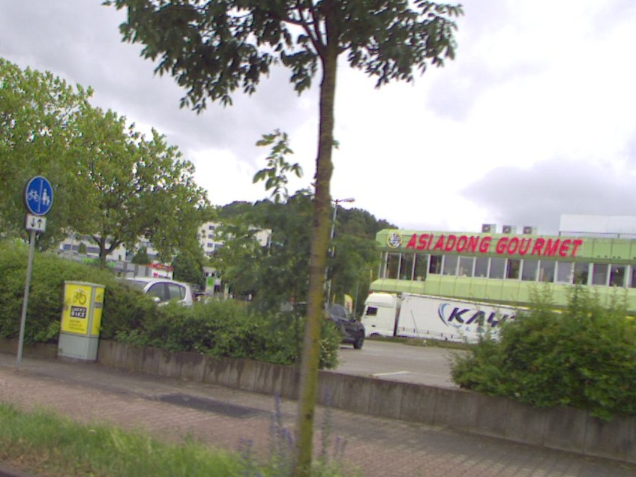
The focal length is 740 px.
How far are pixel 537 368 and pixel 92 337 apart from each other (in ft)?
25.0

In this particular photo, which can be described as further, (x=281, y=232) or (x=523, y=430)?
(x=523, y=430)

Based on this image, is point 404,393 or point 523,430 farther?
point 404,393

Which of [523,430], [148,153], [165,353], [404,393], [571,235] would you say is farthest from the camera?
[571,235]

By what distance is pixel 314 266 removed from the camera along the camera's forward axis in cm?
577

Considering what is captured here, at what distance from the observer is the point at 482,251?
56.5m

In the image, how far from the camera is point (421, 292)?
57728mm

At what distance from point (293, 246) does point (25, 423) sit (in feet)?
10.4

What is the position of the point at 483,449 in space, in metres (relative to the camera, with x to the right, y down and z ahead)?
(2.07, 2.58, 9.61)

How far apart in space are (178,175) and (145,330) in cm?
3039

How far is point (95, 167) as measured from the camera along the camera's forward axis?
112 ft

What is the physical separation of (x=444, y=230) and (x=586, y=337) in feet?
158

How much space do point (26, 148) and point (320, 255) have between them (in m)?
29.9

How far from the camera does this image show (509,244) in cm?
5570

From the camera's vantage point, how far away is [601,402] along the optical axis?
10.2 m

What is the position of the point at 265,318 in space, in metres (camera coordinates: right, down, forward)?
(-0.42, 0.62, 5.95)

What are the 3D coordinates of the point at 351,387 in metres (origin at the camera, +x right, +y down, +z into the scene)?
(0.50, 2.23, 11.57)

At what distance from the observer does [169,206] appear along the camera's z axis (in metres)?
41.6

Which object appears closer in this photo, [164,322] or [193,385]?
[193,385]

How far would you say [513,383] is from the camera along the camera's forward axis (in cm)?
1085

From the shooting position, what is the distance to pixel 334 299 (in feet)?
19.3

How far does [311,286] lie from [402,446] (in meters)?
4.03

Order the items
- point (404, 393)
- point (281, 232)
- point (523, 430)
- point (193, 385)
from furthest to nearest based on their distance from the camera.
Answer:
point (193, 385)
point (404, 393)
point (523, 430)
point (281, 232)
